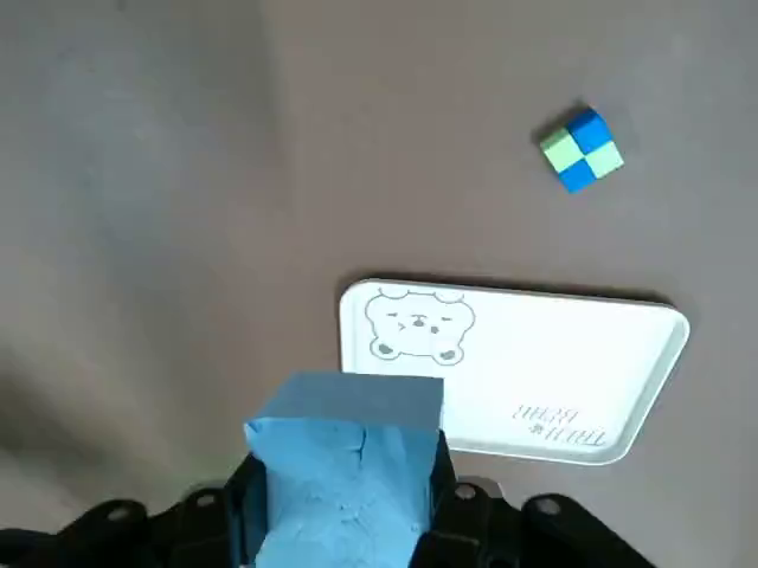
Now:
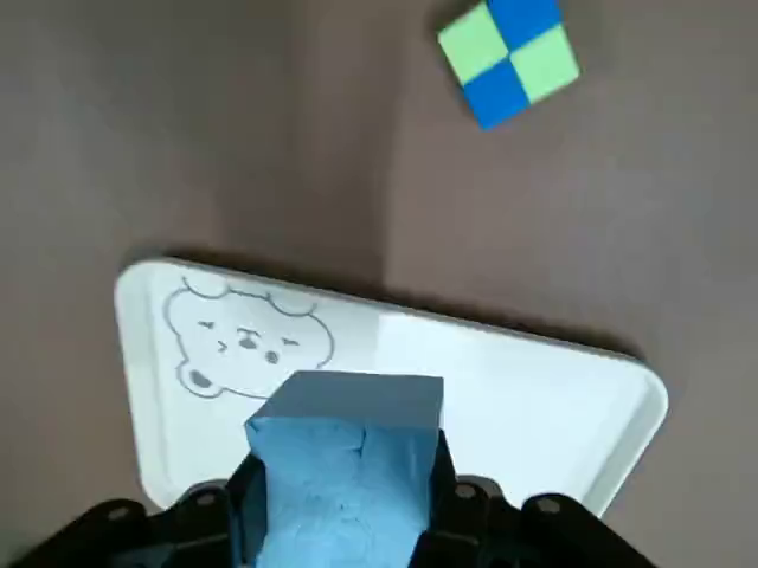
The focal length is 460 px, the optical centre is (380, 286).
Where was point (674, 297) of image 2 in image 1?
[688, 266]
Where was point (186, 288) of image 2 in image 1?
[380, 294]
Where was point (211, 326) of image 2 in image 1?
[395, 315]
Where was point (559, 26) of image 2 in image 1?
[611, 141]
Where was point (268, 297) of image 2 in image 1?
[433, 294]
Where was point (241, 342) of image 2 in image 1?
[414, 323]
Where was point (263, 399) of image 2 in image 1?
[427, 356]
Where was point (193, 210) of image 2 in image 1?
[387, 248]
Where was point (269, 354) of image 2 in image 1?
[432, 328]
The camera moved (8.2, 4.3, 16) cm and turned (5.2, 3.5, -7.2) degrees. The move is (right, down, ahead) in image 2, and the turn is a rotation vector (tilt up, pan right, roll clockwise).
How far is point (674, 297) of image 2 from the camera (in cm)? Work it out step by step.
Same point in image 1: (688, 266)
Lens distortion: small
Corrected for the turn = (688, 266) rotated by (-5.2, -3.5, 7.2) degrees = (647, 343)
Disparity in y = 343 - 297 = 46 px
Pixels from centre = 343 - 286 = 57 px
Depth = (focal length * move down - pixels from centre * move ahead) / disparity = (460 * 4.3 - 57 * 16) / 46 = (1978 - 912) / 46 = 1066 / 46 = 23.2 cm
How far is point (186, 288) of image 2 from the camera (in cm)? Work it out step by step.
Same point in image 1: (380, 294)
Lens distortion: small
Corrected for the turn = (380, 294) rotated by (-5.2, -3.5, 7.2) degrees = (348, 334)
Disparity in x = 348 - 186 = 162 px
Pixels from centre = 348 - 380 = -32 px
Depth = (focal length * move right - pixels from centre * move ahead) / disparity = (460 * 8.2 - (-32) * 16) / 162 = (3772 - (-512)) / 162 = 4284 / 162 = 26.4 cm
